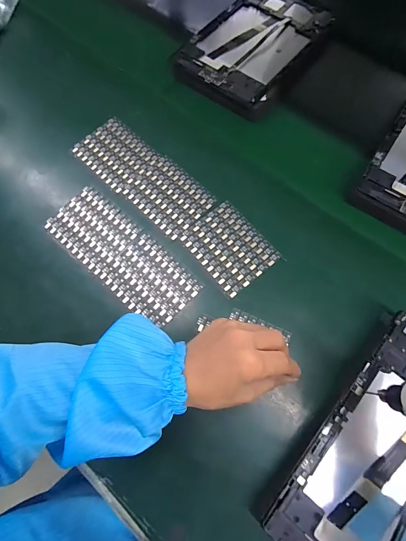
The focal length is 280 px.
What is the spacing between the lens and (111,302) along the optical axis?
328mm

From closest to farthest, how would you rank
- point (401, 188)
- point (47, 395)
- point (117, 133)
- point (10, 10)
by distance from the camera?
1. point (47, 395)
2. point (401, 188)
3. point (117, 133)
4. point (10, 10)

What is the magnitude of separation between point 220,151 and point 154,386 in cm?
33.3

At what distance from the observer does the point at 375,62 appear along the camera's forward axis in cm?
49.1

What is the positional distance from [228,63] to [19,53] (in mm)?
396

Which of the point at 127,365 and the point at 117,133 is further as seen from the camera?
the point at 117,133

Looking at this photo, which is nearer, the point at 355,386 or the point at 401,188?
the point at 355,386

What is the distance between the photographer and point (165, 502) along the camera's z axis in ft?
0.89

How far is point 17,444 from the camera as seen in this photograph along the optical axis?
0.23 metres

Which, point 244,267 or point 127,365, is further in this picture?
point 244,267

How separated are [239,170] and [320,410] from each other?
1.042ft

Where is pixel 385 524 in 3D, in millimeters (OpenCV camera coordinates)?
(160, 221, 247)

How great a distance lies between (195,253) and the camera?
34.2cm

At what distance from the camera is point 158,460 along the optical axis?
0.935 ft

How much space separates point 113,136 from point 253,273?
0.903 feet

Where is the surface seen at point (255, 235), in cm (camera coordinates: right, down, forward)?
(6.4, -4.3, 35.0)

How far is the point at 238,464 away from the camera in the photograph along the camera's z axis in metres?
0.29

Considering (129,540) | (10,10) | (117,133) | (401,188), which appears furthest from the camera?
(10,10)

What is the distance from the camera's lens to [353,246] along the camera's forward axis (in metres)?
0.35

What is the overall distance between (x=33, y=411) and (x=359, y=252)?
373 mm

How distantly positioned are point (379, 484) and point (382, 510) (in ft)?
0.09

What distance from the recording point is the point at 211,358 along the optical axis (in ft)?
0.80

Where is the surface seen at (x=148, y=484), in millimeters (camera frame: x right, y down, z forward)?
(-53, 209, 277)
